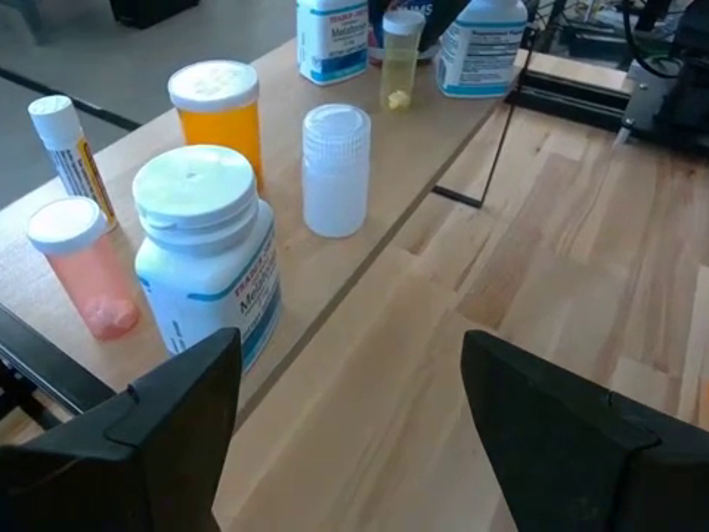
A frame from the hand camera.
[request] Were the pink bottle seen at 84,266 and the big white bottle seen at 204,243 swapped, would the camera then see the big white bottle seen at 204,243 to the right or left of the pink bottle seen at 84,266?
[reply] Left
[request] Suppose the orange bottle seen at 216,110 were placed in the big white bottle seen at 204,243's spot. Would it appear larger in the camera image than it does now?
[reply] Yes
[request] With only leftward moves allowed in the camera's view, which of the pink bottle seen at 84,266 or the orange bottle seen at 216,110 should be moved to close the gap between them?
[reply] The orange bottle
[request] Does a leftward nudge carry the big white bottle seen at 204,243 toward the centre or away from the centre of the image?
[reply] Away from the centre
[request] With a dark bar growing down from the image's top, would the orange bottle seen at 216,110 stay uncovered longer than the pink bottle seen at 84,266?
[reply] No
